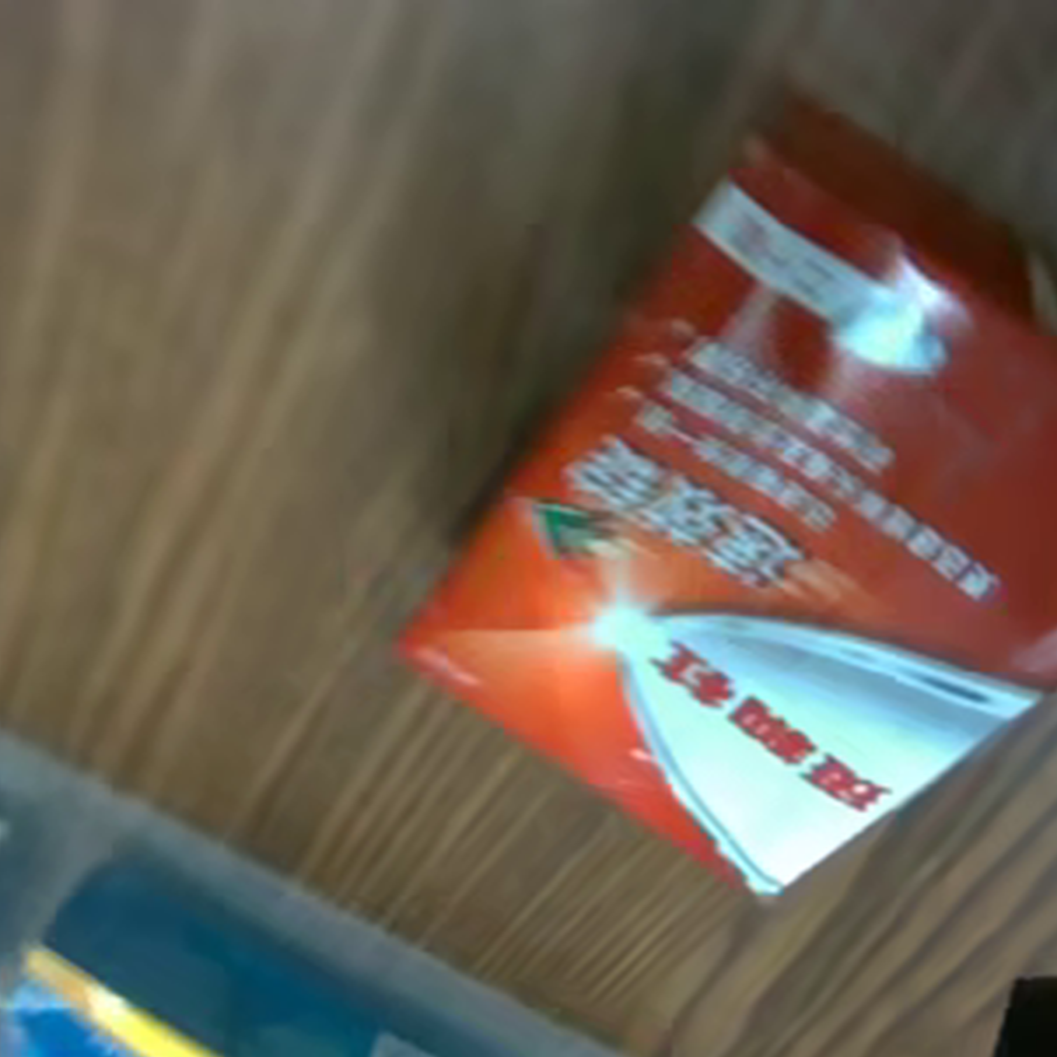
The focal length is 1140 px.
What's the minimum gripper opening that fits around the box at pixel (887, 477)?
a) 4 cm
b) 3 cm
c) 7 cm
c
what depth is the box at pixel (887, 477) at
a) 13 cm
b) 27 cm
a
